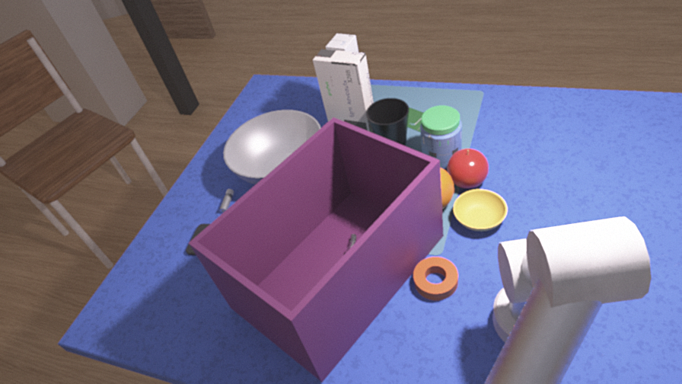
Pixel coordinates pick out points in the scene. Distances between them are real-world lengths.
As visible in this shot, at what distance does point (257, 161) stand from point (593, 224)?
0.700 m

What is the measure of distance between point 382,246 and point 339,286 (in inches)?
3.35

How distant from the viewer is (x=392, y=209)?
64.7 cm

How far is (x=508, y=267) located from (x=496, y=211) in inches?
10.17

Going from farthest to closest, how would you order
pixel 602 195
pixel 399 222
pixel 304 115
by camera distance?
pixel 304 115 > pixel 602 195 > pixel 399 222

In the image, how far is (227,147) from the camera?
970mm

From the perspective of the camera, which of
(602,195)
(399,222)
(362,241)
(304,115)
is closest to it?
(362,241)

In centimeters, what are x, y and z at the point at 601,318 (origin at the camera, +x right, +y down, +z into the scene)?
(35.2, 17.0, 67.6)

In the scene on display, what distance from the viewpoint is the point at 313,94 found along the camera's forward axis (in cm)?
115.5

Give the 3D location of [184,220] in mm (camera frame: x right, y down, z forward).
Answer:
(-296, 54, 948)

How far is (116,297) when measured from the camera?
0.850m

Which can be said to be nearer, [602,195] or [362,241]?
[362,241]

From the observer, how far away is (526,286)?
56.4 centimetres

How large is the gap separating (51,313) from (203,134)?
3.756 ft

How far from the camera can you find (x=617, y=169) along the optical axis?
84.6 centimetres

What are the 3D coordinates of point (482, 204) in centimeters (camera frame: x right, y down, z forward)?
(23.8, 2.1, 83.8)

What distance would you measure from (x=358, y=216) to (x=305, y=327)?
312 millimetres

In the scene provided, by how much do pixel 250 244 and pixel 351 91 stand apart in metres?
0.353

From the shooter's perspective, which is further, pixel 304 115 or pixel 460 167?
pixel 304 115

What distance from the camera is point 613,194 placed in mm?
812

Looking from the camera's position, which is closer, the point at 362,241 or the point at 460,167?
the point at 362,241

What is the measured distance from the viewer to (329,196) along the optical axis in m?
0.867

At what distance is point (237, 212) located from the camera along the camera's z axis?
70.7 cm
